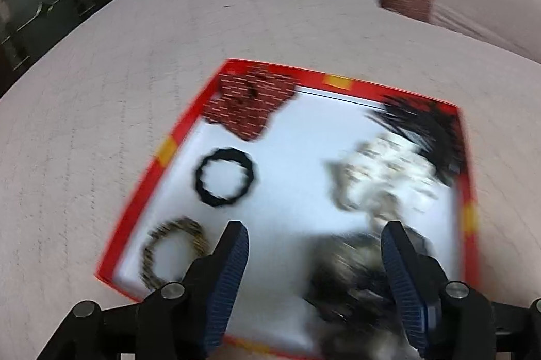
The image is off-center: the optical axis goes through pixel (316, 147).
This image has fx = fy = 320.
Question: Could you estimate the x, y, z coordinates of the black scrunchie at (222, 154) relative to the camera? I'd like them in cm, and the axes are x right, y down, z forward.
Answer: [-8.4, 0.7, 27.3]

